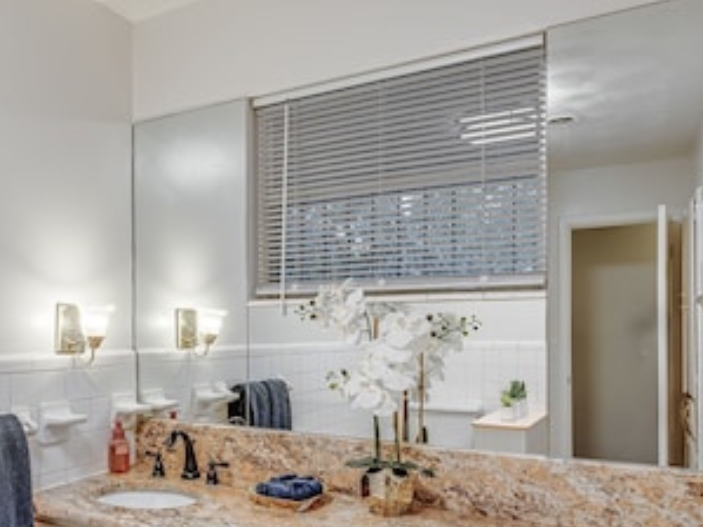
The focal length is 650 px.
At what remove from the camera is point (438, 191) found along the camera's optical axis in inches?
78.3

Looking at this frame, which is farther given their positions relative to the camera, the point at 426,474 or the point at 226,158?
the point at 226,158

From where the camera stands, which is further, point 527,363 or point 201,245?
point 201,245

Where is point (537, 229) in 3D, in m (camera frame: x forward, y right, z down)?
(1.85, 0.47, -0.08)

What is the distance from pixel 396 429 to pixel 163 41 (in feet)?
5.26

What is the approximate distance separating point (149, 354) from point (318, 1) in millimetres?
1310

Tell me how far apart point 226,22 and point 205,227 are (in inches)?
27.3

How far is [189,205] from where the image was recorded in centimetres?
230

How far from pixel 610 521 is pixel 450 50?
130 cm

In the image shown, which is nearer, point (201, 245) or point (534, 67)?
point (534, 67)

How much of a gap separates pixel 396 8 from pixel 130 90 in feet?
3.34

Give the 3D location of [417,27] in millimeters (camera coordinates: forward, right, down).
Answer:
(1993, 166, -665)

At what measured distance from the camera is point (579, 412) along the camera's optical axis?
1738 mm

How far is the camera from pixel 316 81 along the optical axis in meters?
2.12

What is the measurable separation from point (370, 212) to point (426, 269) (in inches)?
10.1

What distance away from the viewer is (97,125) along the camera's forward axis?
221 centimetres

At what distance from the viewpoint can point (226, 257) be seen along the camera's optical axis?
2261 mm

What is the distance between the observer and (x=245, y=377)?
2164 mm

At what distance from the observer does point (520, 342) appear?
6.03ft

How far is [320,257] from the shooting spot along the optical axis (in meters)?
2.13

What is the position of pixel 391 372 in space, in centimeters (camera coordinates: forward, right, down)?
(175, 10, 30)
